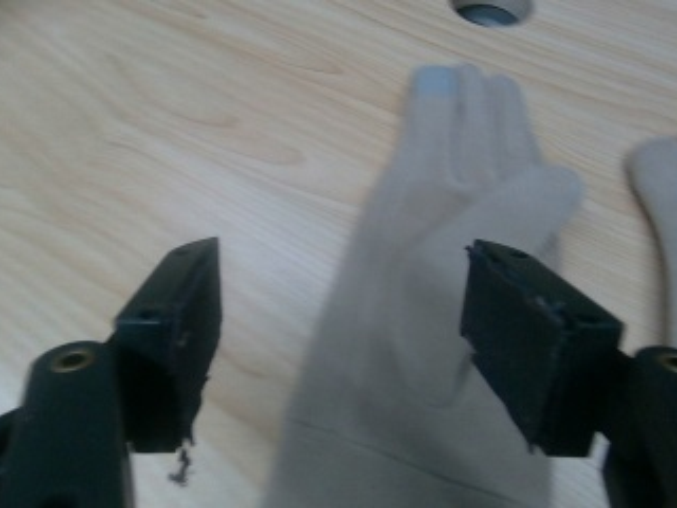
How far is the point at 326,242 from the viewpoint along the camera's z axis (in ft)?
0.655

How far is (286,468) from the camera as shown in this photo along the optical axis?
0.155 metres

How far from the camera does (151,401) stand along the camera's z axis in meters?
0.072

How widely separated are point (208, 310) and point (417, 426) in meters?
0.102

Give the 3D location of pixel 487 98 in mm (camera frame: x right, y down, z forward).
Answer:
(70, -74, 223)

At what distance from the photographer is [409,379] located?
17.1 cm

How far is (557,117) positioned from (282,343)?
0.582 ft

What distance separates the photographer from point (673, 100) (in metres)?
0.247

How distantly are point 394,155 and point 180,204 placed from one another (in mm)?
103

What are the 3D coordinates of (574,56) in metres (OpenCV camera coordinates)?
(0.129, -0.109, 0.263)

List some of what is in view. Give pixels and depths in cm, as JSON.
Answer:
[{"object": "gloves", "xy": [443, 318], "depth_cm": 17.7}]

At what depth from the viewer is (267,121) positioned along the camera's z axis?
235 mm

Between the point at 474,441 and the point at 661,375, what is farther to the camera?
the point at 474,441

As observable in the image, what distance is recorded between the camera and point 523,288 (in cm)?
8.3

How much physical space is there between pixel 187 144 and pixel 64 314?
99 millimetres

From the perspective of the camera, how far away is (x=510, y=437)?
159 millimetres

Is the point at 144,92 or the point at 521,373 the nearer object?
the point at 521,373

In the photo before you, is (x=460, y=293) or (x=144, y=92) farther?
(x=144, y=92)
